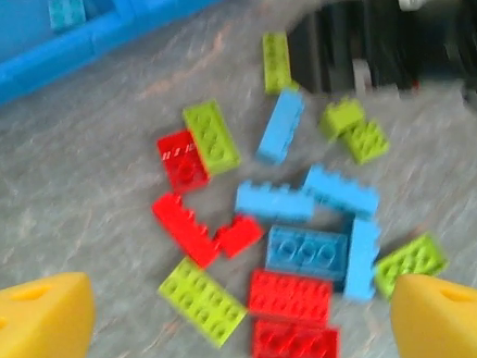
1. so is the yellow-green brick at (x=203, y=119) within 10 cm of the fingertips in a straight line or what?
No
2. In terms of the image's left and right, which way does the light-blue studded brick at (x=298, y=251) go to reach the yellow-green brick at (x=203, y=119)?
left
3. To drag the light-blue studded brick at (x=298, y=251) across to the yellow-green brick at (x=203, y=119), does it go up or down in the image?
up
